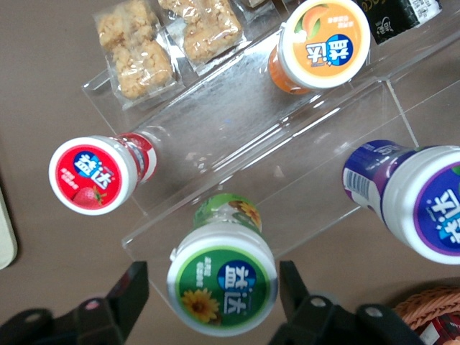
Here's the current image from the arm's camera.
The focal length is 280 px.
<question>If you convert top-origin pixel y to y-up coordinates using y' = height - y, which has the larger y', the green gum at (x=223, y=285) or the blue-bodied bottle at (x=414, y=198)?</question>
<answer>the blue-bodied bottle</answer>
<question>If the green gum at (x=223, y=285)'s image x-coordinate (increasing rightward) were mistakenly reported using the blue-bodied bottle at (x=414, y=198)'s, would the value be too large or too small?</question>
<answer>too large</answer>
